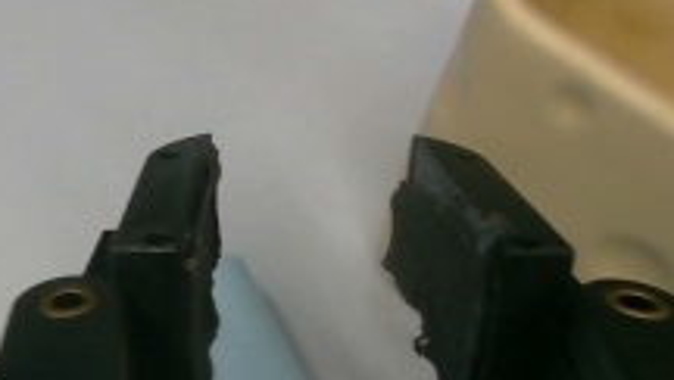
Between the spot at (510, 126) and the spot at (248, 188), the more distant from the lens is the spot at (248, 188).
The spot at (466, 291) and the spot at (510, 126) sit about 7.1 centimeters from each other.
The estimated depth of the spot at (435, 101) from the camera is 16.7 centimeters.
